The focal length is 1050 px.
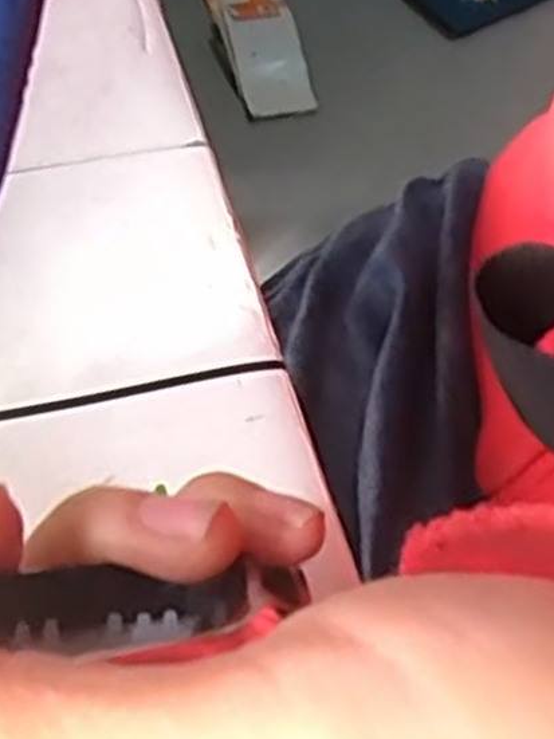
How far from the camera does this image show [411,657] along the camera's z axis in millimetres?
89

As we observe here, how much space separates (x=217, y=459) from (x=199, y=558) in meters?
0.050

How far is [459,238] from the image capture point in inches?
14.49

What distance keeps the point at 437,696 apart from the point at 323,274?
0.994 feet

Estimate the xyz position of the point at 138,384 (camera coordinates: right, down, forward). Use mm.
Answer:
(-25, 2, 190)

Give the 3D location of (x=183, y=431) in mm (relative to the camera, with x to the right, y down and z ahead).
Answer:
(-17, 10, 187)

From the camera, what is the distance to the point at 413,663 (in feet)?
0.291

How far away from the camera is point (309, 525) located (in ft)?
0.477

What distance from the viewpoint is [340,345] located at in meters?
0.357

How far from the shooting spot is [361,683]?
8.8 centimetres

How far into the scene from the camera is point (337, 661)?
0.090 meters

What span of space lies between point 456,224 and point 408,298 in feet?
0.135

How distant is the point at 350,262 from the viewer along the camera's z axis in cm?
38.6

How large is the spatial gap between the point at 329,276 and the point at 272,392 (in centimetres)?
19.5

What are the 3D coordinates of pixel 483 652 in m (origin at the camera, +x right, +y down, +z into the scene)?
(0.016, 0.022, 0.090)

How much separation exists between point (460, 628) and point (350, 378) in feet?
0.842

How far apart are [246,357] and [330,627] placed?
4.13 inches

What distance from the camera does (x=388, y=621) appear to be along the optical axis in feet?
0.306
